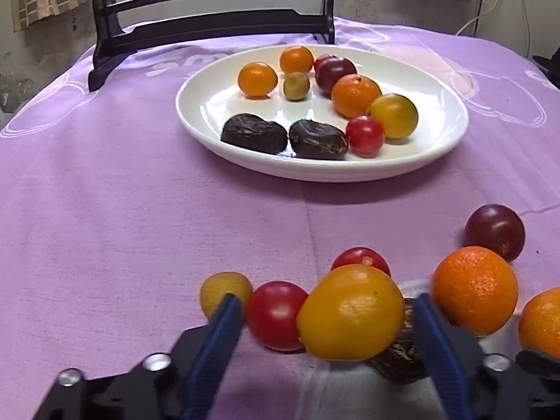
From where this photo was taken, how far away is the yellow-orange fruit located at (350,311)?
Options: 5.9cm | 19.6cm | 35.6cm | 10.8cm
10.8cm
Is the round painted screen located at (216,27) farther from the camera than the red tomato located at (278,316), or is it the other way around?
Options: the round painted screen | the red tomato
the round painted screen
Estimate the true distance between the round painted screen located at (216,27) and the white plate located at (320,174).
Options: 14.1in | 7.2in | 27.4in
14.1in
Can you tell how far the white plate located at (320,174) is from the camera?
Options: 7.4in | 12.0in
7.4in
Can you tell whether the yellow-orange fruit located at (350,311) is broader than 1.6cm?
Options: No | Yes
Yes
